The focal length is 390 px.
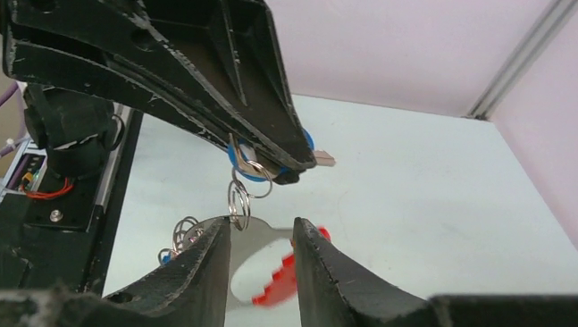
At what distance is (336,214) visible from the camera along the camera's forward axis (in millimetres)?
560

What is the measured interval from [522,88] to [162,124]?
2.269 ft

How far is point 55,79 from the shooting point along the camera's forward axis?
0.478 ft

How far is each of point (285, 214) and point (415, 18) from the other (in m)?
0.454

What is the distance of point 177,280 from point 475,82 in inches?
35.00

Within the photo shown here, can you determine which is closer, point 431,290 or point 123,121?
point 431,290

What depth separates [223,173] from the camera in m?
0.563

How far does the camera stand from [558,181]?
68.8 cm

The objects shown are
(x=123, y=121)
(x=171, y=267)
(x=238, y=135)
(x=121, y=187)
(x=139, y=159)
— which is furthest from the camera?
(x=123, y=121)

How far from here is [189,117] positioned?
6.04 inches

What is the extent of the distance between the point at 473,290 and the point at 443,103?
1.551 feet

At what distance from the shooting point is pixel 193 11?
16.0cm

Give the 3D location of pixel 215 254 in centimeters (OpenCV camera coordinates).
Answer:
(-2.0, 2.4, 10.1)

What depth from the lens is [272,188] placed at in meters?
0.546

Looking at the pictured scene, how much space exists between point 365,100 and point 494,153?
0.892 feet

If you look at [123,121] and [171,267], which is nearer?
[171,267]

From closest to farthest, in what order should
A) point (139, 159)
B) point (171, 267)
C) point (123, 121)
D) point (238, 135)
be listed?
1. point (171, 267)
2. point (238, 135)
3. point (139, 159)
4. point (123, 121)

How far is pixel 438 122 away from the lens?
0.789 meters

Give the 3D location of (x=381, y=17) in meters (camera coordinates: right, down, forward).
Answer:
(0.167, -0.264, 0.722)

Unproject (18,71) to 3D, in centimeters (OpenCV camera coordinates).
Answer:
(-10.3, -3.5, 14.0)

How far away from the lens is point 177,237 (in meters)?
0.451

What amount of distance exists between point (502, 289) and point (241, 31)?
1.752ft

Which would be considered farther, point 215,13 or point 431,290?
point 431,290
